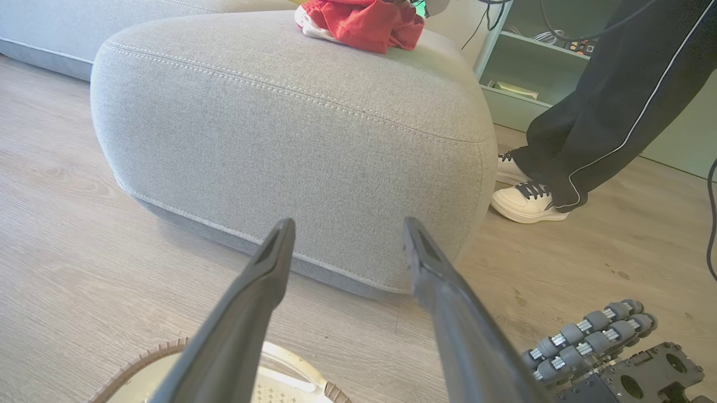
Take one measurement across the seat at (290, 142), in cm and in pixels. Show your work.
Physical size ~ 52.6 cm
Opposite edges: (91, 103), (494, 183)
Apparent size = sqrt((494 - 91)**2 + (183 - 103)**2) = 411 px
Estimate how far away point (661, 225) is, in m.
0.96
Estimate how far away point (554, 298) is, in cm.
59.5
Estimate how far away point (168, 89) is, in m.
0.32
